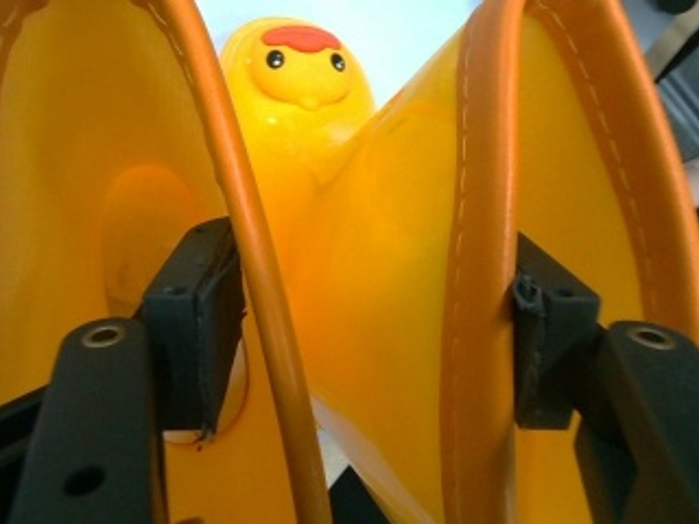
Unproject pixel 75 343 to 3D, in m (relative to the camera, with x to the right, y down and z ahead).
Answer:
(-0.041, 0.012, 0.068)

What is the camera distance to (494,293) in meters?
0.087

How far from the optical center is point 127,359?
66 millimetres

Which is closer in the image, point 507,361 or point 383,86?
point 507,361

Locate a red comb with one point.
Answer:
(302, 38)

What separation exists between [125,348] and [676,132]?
4.919ft

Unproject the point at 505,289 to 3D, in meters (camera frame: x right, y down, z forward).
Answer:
(0.028, 0.005, 0.087)

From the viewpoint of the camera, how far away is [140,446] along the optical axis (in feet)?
0.173

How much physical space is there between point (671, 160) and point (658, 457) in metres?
0.131

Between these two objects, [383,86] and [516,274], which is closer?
[516,274]

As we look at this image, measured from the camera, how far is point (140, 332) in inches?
2.81

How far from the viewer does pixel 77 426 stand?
0.179 feet

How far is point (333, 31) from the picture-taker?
0.273m

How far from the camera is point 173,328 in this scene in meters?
0.075

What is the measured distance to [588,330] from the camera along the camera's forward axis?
80 millimetres

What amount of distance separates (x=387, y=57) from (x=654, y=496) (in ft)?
0.886

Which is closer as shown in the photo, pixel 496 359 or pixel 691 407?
pixel 691 407
